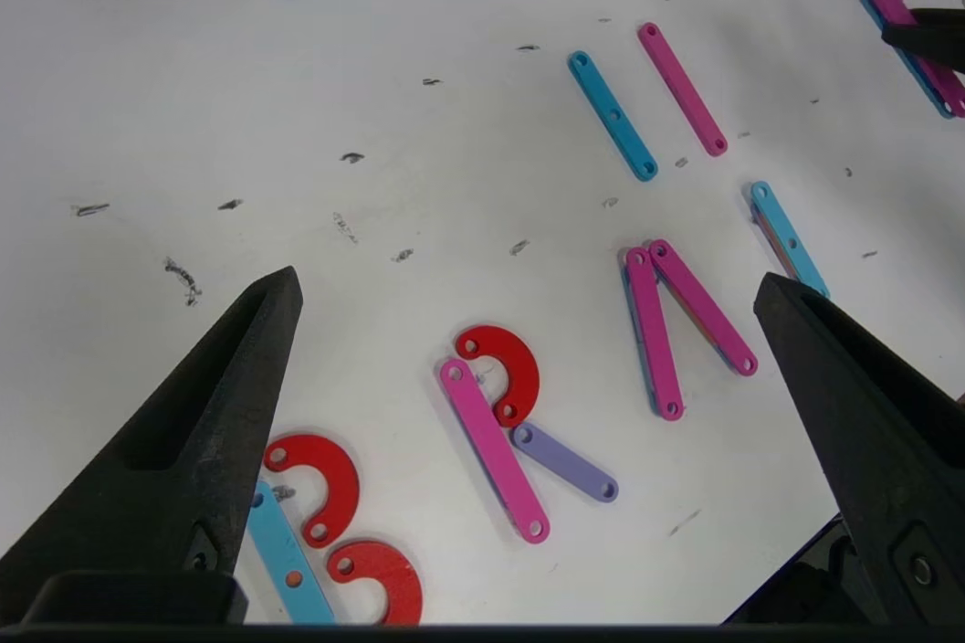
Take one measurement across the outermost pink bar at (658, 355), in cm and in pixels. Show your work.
Physical size: about 13.1 cm
Edge pixels: (635, 249), (672, 420)
Apparent size = sqrt((672 - 635)^2 + (420 - 249)^2) = 175 px
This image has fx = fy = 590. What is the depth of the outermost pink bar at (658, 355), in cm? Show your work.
Distance from the camera = focal length * physical size / apparent size = 590 * 13.1 / 175 = 44.2 cm
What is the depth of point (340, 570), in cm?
34.6
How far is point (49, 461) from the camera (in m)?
0.32
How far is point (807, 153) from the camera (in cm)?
54.1
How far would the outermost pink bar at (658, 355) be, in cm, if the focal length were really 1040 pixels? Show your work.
Distance from the camera = focal length * physical size / apparent size = 1040 * 13.1 / 175 = 77.9 cm
